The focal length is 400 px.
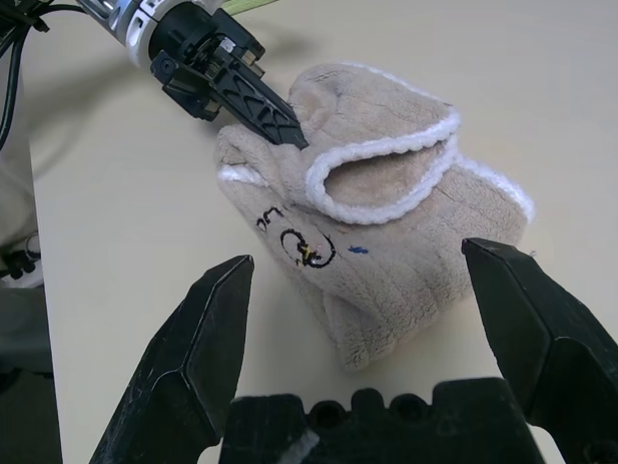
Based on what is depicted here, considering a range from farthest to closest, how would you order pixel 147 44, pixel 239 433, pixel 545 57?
pixel 545 57 → pixel 147 44 → pixel 239 433

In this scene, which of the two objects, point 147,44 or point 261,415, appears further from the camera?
point 147,44

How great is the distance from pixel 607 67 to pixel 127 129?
0.380 meters

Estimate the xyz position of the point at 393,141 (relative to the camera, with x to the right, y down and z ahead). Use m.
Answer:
(0.044, -0.048, 0.208)

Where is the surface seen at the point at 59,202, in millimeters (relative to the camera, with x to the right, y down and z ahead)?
(-158, -18, 247)

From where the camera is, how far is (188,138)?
0.278 m

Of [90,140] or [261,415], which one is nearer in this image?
[261,415]

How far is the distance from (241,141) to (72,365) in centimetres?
14.8

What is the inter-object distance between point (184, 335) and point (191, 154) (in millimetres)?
205

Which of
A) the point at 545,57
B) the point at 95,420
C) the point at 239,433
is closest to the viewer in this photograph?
the point at 239,433

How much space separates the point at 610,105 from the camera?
28.8cm

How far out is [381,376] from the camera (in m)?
0.178

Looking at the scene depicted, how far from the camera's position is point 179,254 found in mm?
220

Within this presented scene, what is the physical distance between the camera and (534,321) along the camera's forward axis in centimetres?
8.2

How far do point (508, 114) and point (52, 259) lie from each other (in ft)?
1.028

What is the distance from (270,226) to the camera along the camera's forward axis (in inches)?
8.61

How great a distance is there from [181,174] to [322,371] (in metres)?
0.155

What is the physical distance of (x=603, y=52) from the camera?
0.330 m

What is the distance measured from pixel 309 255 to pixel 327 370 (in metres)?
0.057

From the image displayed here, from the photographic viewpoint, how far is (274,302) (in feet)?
0.660

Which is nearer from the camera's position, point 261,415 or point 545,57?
point 261,415

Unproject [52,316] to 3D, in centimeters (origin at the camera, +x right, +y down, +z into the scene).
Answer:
(-13.2, 4.3, 20.0)

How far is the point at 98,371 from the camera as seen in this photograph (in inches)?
7.21
